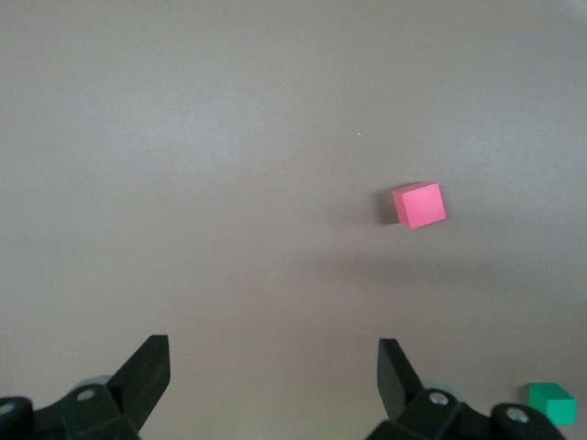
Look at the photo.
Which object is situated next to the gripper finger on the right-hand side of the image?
The green block.

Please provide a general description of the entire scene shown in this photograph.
The photograph shows a plain, greyish surface with a small pink cube lying to the right of centre. A green block is partly visible near the lower right corner. Two black gripper fingers extend into view from the bottom edge.

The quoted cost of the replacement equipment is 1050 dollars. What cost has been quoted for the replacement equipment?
1050 dollars.

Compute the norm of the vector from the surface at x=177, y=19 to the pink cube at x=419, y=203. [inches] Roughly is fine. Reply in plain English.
Close to 19 inches.

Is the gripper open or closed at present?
It is open.

